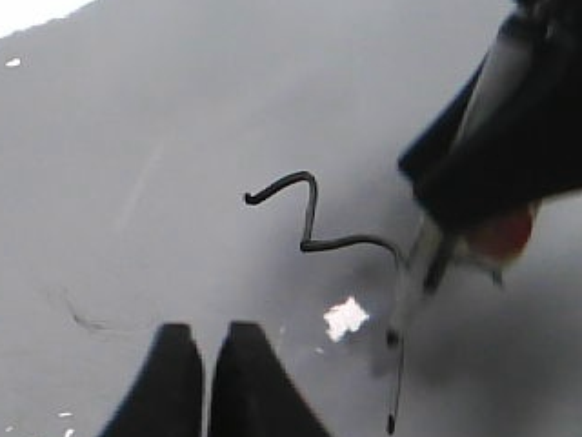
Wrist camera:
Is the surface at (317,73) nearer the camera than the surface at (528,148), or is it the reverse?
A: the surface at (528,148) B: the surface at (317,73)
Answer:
A: the surface at (528,148)
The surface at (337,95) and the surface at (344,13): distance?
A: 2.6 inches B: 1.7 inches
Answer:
B: 1.7 inches
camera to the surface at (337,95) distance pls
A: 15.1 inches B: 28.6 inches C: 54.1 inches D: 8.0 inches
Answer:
A: 15.1 inches
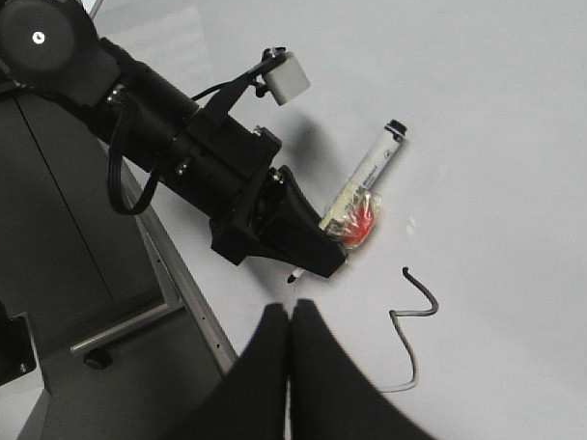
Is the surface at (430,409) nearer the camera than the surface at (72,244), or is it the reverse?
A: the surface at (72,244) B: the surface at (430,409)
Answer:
B: the surface at (430,409)
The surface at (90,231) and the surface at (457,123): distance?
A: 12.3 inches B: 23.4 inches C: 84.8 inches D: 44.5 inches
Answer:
D: 44.5 inches
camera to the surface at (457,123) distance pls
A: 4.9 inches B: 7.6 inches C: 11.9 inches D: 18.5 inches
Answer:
C: 11.9 inches
